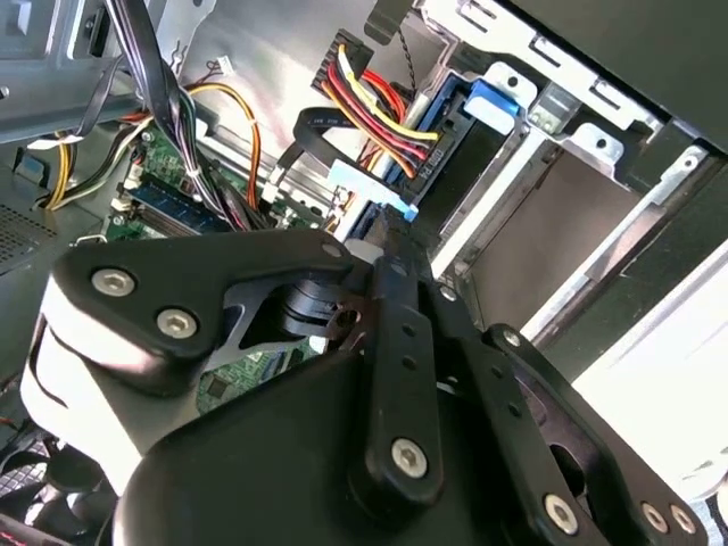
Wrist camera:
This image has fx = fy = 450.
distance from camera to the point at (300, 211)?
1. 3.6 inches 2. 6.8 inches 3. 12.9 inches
3
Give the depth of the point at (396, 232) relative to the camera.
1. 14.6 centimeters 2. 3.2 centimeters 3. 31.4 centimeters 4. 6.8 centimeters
1
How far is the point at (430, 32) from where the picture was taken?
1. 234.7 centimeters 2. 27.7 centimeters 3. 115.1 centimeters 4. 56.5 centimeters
2
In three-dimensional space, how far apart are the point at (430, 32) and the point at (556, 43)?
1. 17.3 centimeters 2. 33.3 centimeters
1
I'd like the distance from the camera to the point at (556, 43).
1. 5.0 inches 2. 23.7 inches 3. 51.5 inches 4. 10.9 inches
1
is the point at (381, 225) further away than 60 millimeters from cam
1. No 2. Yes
2
